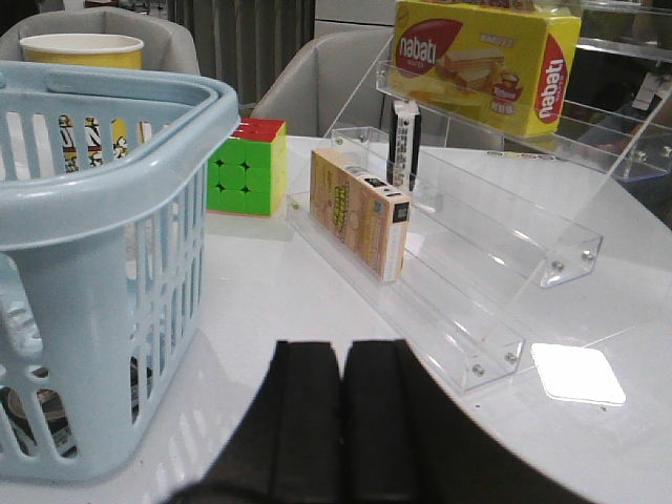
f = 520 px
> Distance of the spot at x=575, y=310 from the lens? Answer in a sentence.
The spot at x=575, y=310 appears at a camera distance of 46.8 centimeters.
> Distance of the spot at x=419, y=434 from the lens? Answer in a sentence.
The spot at x=419, y=434 appears at a camera distance of 7.7 centimeters.
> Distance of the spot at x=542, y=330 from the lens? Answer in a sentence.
The spot at x=542, y=330 appears at a camera distance of 43.9 centimeters.
